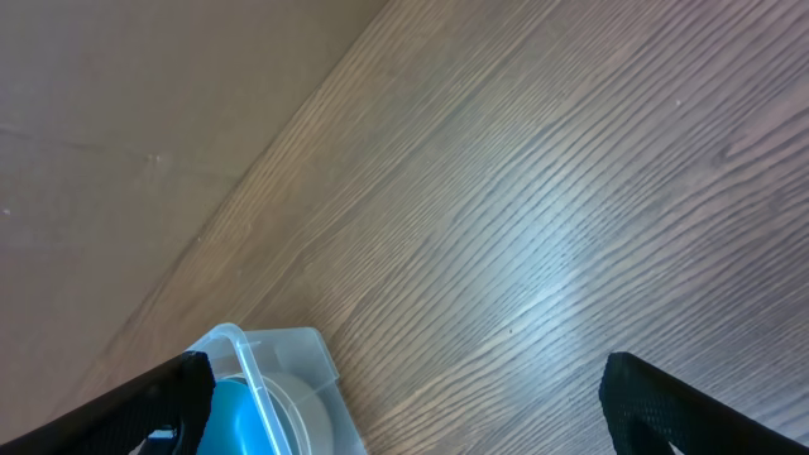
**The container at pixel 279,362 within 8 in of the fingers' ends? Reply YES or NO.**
NO

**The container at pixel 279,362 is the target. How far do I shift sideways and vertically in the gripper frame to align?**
left by 5.5 in, then down by 10.3 in

